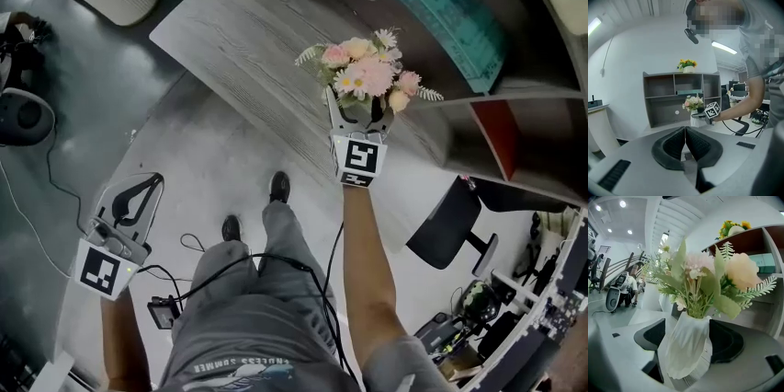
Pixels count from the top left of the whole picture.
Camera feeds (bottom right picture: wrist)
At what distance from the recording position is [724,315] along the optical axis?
0.862 ft

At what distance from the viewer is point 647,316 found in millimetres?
397

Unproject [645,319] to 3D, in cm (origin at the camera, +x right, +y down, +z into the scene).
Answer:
(-28.2, 18.1, 33.9)

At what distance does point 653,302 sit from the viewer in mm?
928

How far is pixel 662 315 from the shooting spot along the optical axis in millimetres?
503

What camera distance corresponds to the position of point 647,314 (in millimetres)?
417

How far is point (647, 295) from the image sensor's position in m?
0.862

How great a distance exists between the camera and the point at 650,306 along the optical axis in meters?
0.926

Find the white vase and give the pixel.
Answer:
(686, 345)

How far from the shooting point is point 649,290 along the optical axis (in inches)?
33.54

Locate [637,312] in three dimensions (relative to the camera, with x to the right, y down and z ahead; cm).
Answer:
(-39.0, 15.0, 37.3)
